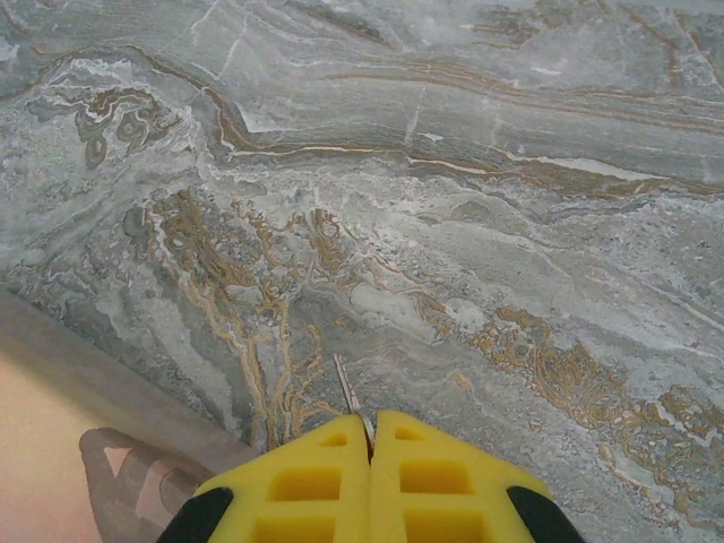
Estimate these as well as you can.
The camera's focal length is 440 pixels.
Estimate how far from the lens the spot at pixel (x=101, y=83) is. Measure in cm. About 23.3 cm
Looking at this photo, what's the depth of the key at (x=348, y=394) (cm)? About 17.3 cm
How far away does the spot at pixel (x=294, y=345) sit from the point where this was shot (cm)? About 18.2 cm
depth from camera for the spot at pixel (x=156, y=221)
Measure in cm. About 20.4 cm
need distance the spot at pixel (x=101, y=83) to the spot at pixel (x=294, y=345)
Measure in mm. About 180 mm
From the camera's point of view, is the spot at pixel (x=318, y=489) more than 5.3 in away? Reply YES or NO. NO
